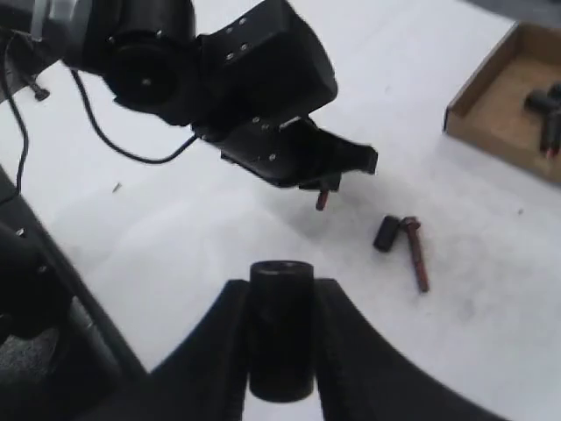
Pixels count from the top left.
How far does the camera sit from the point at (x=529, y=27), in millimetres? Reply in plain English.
In this image, the depth of the point at (x=529, y=27) is roughly 509 millimetres.
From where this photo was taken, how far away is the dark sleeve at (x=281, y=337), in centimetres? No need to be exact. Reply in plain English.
Relative to the camera, the dark sleeve at (x=281, y=337) sits at a depth of 11 centimetres.
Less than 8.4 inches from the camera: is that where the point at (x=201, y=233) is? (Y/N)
N.
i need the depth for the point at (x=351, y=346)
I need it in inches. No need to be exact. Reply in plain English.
Relative to the camera, the point at (x=351, y=346) sits at a depth of 3 inches.
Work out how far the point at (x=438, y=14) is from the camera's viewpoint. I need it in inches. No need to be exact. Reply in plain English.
The z-distance from the camera to the point at (x=438, y=14) is 24 inches.
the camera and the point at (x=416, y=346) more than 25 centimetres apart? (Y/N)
Y.
